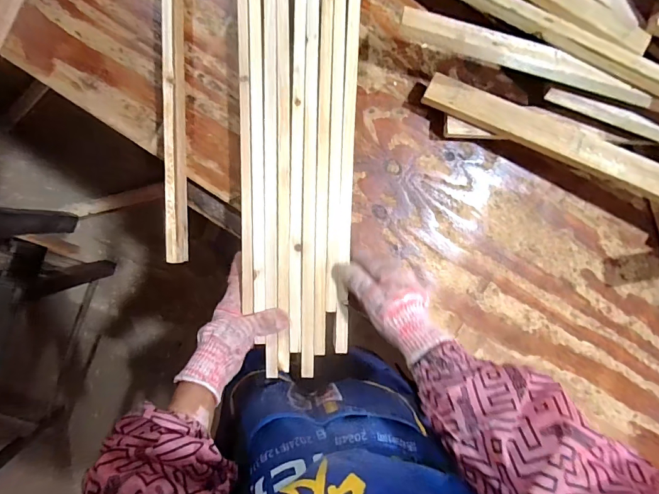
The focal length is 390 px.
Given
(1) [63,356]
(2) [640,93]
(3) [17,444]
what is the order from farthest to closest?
1. (1) [63,356]
2. (3) [17,444]
3. (2) [640,93]

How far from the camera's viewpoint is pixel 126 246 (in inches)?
44.84

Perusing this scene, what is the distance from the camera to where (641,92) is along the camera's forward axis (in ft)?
1.499

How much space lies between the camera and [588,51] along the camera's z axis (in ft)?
1.518

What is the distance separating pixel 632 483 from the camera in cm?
31.8

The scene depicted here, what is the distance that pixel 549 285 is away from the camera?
0.553 metres

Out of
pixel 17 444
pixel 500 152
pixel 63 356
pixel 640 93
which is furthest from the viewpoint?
pixel 63 356

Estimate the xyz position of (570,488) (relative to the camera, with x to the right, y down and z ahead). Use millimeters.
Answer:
(173, 175, 293)

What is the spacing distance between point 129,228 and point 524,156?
105.1cm

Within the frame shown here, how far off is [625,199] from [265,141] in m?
0.502

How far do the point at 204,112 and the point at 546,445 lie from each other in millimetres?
511

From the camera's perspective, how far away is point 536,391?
356mm

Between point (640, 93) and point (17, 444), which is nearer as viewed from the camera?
point (640, 93)

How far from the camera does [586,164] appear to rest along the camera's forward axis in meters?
0.482

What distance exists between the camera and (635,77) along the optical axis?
17.85 inches

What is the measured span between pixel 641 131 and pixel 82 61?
0.700 m

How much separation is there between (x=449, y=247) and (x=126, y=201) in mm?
968

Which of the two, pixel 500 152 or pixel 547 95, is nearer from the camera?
pixel 547 95

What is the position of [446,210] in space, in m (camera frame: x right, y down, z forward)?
(0.158, -0.051, 0.538)

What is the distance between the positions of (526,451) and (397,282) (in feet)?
0.636

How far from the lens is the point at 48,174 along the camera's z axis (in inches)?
45.77

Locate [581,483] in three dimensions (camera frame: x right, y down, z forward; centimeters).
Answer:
(18.3, 17.3, 29.6)
